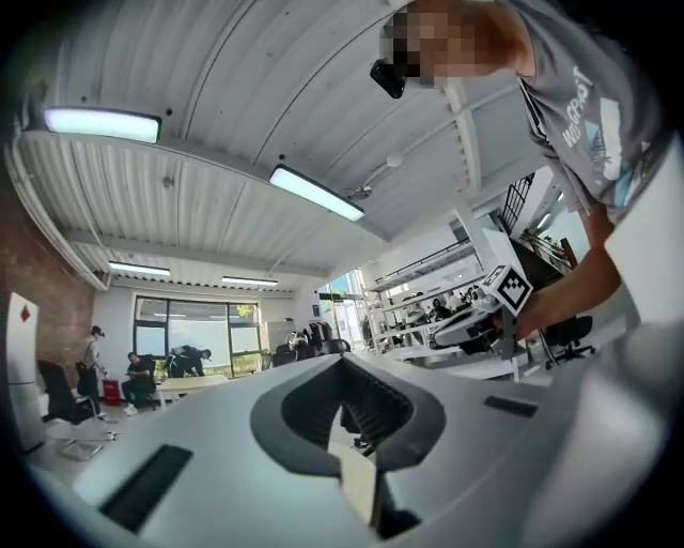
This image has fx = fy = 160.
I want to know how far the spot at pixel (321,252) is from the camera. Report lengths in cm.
The depth is 339.7 centimeters.

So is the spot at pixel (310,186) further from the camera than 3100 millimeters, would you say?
no

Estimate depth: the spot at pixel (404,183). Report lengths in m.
2.044 meters from the camera.

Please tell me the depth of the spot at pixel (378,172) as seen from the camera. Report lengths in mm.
1790 millimeters from the camera.

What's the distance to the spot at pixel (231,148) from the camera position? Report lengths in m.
Roughly 1.101 meters.

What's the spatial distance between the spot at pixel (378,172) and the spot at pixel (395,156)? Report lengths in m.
Around 0.468 meters.

